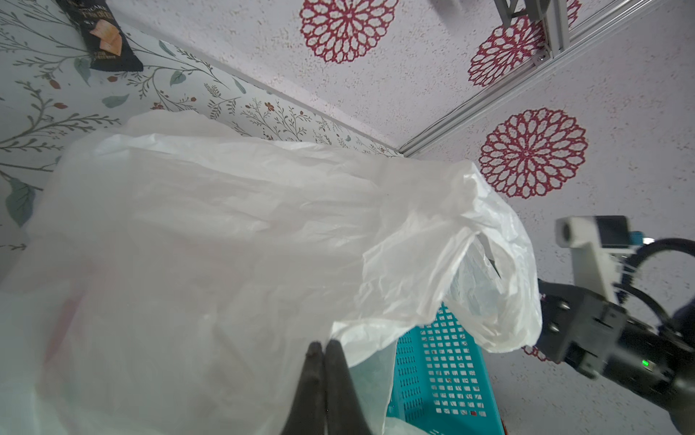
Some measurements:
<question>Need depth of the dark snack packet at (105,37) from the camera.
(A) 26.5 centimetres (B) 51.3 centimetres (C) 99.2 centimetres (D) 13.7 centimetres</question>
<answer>A</answer>
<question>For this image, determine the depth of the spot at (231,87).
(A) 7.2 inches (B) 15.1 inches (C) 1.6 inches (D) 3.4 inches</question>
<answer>B</answer>
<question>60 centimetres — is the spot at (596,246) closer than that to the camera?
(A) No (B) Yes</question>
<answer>B</answer>
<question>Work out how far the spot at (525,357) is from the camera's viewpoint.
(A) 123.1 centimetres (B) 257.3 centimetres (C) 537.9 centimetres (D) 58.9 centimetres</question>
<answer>D</answer>
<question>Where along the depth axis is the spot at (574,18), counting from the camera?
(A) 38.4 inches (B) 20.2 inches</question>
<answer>B</answer>
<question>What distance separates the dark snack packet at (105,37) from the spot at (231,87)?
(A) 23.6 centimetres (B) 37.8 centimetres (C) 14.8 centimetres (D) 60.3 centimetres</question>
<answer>C</answer>
